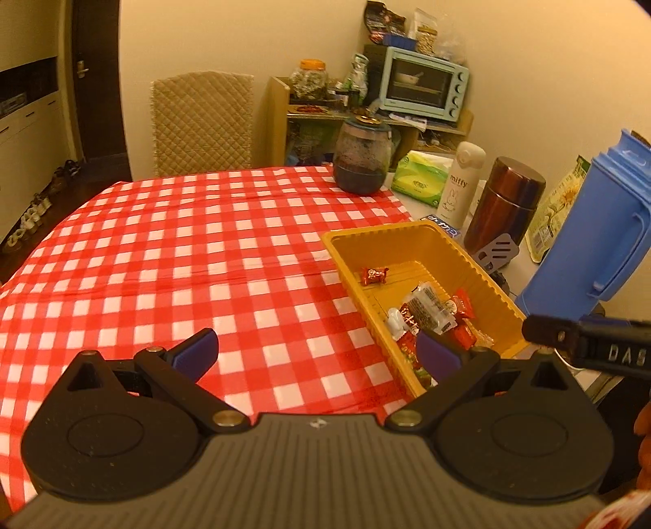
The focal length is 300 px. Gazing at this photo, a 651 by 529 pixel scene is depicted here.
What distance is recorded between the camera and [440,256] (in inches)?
18.18

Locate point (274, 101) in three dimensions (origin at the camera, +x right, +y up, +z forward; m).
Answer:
(-0.178, 0.646, 1.139)

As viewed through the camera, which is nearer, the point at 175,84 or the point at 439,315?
the point at 439,315

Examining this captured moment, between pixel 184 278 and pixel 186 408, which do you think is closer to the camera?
pixel 186 408

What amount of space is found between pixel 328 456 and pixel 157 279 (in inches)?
16.65

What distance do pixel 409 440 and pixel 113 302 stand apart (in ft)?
1.410

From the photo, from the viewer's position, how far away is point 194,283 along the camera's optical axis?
0.405 metres

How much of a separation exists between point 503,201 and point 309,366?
41.5cm

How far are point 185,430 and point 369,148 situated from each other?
613 mm

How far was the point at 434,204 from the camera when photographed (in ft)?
2.177

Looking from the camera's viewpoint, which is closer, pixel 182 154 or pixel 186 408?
pixel 186 408

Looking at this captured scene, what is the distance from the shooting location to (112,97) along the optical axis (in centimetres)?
210.4

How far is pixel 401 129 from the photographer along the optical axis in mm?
1235

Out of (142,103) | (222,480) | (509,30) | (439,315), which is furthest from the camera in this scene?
(142,103)

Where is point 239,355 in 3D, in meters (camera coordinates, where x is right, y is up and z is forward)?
(-0.089, -0.115, 0.330)

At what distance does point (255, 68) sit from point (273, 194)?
3.059ft

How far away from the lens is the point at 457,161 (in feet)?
1.736

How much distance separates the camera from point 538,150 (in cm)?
88.7

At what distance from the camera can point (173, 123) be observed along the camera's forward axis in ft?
3.361

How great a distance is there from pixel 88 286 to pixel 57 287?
6.9 cm

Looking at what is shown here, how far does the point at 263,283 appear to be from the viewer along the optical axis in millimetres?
422

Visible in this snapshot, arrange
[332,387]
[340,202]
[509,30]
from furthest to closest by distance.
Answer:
1. [509,30]
2. [340,202]
3. [332,387]

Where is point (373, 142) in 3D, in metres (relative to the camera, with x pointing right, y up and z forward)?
(0.115, 0.234, 0.586)
